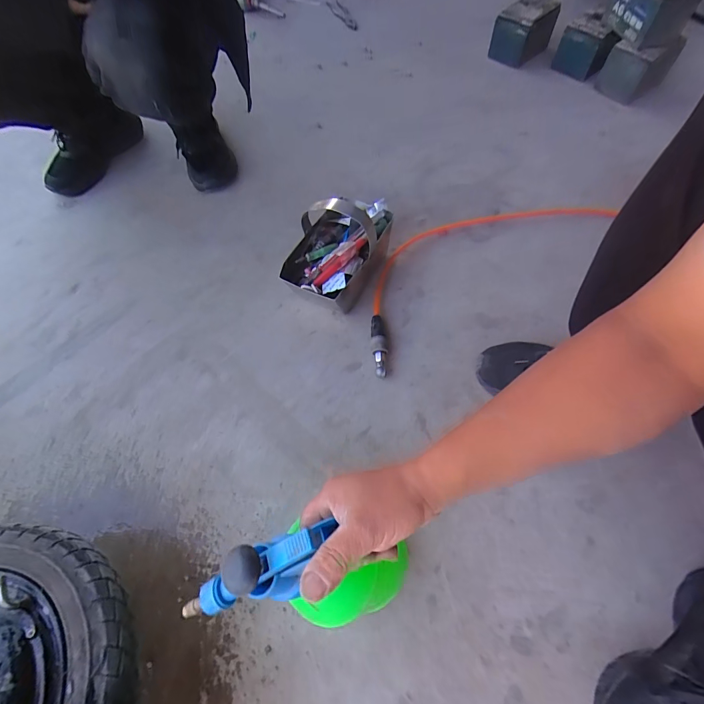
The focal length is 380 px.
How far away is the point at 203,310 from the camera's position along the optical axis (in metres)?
0.692

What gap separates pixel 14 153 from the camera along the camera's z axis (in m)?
0.812

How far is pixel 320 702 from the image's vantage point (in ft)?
1.482

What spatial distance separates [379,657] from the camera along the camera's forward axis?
1.533 feet

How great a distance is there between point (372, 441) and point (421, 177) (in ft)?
2.008

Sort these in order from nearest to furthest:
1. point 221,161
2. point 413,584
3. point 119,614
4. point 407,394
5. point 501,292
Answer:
1. point 119,614
2. point 413,584
3. point 407,394
4. point 501,292
5. point 221,161

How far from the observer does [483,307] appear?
0.694 metres

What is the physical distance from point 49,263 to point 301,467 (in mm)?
687

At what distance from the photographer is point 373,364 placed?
63.7cm

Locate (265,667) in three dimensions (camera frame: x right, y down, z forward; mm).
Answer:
(-106, 388, 468)

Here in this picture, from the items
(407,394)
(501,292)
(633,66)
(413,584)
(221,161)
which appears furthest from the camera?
(633,66)

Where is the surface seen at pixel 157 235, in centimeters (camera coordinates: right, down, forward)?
(-40.3, -24.2, 78.5)

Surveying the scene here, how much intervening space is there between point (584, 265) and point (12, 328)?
105.5cm

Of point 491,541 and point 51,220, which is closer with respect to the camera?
point 491,541

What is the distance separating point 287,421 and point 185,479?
6.68 inches

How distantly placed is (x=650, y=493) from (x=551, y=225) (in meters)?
0.511

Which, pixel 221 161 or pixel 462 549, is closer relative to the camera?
pixel 462 549

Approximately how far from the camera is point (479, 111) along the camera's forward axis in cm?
91.3

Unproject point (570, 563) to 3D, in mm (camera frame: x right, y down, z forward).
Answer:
(295, 285, 513)

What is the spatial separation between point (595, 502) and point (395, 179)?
77.5 cm

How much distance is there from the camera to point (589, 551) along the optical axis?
517 mm

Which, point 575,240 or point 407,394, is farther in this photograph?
point 575,240

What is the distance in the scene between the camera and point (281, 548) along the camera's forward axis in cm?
28.8
